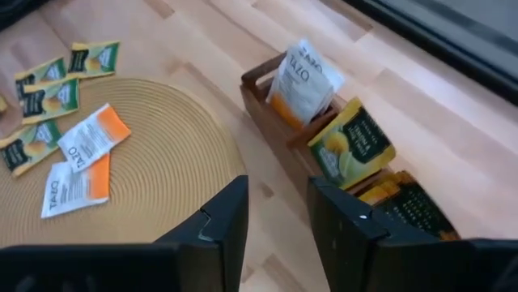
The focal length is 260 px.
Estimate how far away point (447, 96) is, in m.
0.316
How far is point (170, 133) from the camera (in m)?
0.335
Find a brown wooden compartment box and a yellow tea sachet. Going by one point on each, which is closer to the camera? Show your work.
Brown wooden compartment box: pixel (286, 140), depth ≈ 28.6 cm
Yellow tea sachet: pixel (353, 151), depth ≈ 25.3 cm
Comparison: 25.3 < 28.6
Closer: yellow tea sachet
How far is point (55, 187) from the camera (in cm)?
31.8
